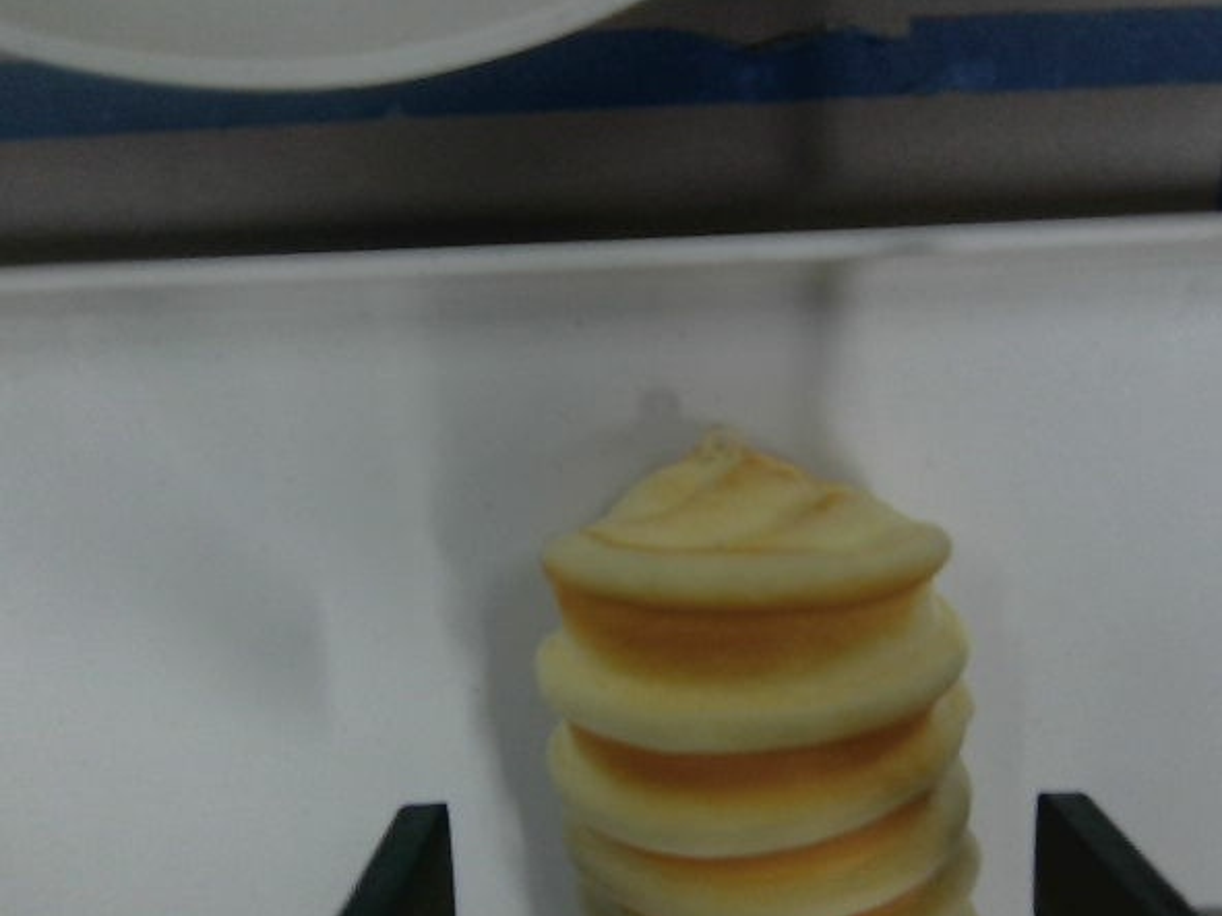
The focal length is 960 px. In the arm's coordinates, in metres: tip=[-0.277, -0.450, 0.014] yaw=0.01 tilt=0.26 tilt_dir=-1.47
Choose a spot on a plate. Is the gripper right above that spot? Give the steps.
Plate: pixel (176, 29)
Where the gripper would land: (736, 819)
Offset right in the image ≈ -0.064 m
Offset up in the image ≈ 0.121 m
Image right, in the arm's axes = (cos(yaw), sin(yaw)) = (cos(0.01), sin(0.01)) = (1.000, 0.010)
Image up, in the arm's axes = (-sin(yaw), cos(yaw)) = (-0.010, 1.000)
Move = offset right × image right + offset up × image up = -0.064 × (1.000, 0.010) + 0.121 × (-0.010, 1.000) = (-0.065, 0.120) m
Goal = tip + move = (-0.277, -0.450) + (-0.065, 0.120) = (-0.342, -0.330) m
Distance to move = √((-0.065)² + 0.120²) = 0.136 m
Lined up (within 0.02 m)? 0.136 ≥ 0.02, so no
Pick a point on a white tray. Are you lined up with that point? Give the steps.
White tray: pixel (286, 474)
Where the gripper would land: (736, 819)
Offset right in the image ≈ -0.069 m
Offset up in the image ≈ 0.058 m
Image right, in the arm's axes = (cos(yaw), sin(yaw)) = (cos(0.01), sin(0.01)) = (1.000, 0.010)
Image up, in the arm's axes = (-sin(yaw), cos(yaw)) = (-0.010, 1.000)
Move = offset right × image right + offset up × image up = -0.069 × (1.000, 0.010) + 0.058 × (-0.010, 1.000) = (-0.070, 0.057) m
Goal = tip + move = (-0.277, -0.450) + (-0.070, 0.057) = (-0.347, -0.393) m
Distance to move = √((-0.070)² + 0.057²) = 0.090 m
Lined up (within 0.02 m)? 0.090 ≥ 0.02, so no
